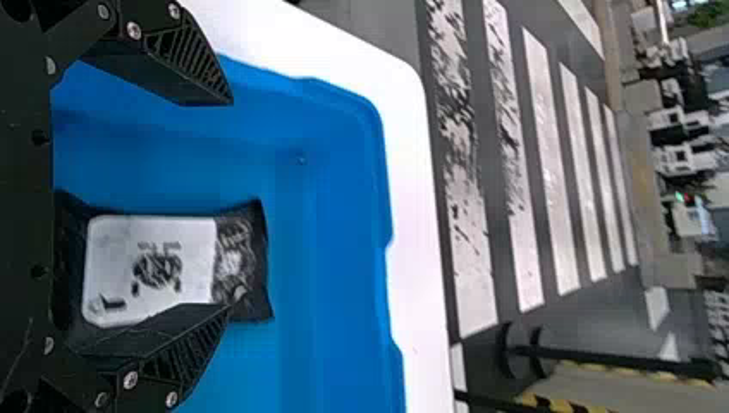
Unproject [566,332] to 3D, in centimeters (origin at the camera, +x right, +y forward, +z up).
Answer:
(157.1, 287.8, -99.8)

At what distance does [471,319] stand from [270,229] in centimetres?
183.0

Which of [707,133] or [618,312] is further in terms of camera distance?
[707,133]

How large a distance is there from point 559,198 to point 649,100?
3.780 metres

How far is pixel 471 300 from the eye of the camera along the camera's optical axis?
195.5cm

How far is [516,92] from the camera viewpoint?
2.832 metres

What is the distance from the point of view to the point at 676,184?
7.933m

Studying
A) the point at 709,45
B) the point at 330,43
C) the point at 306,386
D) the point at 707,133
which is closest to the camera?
the point at 306,386

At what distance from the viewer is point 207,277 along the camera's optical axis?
0.233 m

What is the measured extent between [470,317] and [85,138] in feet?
6.369

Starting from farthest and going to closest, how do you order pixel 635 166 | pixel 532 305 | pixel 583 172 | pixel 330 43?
pixel 635 166 > pixel 583 172 > pixel 532 305 > pixel 330 43

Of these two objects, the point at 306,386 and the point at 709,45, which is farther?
the point at 709,45

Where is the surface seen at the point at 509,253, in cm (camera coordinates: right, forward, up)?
(91.8, 235.3, -30.9)

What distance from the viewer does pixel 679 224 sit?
288.21 inches

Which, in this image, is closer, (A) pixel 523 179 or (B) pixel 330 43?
(B) pixel 330 43

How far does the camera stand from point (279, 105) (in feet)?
0.905

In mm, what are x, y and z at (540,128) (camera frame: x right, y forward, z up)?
(1473, 3103, 645)

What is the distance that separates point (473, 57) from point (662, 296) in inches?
260.72

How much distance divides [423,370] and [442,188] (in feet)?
5.058

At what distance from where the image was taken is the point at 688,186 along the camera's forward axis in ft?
25.377

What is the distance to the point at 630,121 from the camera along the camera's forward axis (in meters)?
5.960

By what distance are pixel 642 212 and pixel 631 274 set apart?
1.456 meters

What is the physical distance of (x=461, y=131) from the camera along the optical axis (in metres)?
2.125
